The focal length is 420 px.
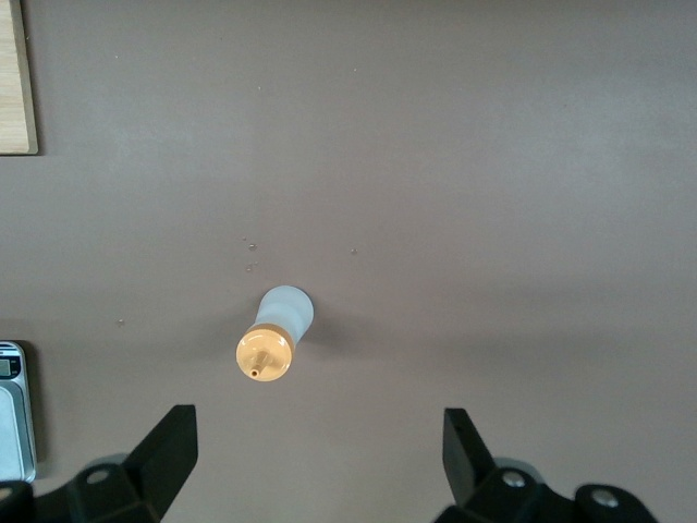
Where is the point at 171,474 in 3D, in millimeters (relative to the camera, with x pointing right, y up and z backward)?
(-56, -66, -130)

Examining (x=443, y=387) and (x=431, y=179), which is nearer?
(x=431, y=179)

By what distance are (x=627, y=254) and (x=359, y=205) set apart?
357 mm

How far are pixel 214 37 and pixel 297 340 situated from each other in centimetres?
37.5

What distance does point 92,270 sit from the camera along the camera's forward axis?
0.549 metres

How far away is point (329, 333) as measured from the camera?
56.3cm

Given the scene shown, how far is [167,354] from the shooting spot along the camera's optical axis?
567 millimetres

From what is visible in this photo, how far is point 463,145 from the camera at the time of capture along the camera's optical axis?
0.525 m

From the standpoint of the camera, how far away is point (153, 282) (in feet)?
1.810

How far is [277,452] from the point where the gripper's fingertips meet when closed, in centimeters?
48.3

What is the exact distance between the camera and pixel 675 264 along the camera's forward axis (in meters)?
0.550

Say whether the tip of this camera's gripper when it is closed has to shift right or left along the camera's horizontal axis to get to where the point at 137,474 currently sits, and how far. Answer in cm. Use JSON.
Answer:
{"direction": "left", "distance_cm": 4.7}

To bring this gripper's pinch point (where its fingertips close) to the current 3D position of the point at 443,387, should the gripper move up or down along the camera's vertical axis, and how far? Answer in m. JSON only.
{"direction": "down", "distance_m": 0.110}

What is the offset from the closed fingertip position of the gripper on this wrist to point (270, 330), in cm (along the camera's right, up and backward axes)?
(-6.6, -0.4, -23.6)

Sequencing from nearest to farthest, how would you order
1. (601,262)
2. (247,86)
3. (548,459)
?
(247,86) → (601,262) → (548,459)

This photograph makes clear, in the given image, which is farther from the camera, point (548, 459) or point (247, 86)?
point (548, 459)

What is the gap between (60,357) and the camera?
1.863 ft

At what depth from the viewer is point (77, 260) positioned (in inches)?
21.54

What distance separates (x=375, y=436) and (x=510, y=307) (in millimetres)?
256

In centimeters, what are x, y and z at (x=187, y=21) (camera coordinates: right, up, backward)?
(-19.6, 29.1, -50.1)

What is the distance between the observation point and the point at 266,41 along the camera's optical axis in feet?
1.658

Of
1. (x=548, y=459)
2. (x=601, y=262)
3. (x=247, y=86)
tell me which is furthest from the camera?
(x=548, y=459)

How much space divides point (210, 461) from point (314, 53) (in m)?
0.562

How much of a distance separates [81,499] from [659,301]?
66.1cm

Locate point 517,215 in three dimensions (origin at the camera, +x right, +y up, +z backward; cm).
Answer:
(21.4, 6.2, -53.9)

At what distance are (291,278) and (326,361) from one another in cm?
12.2
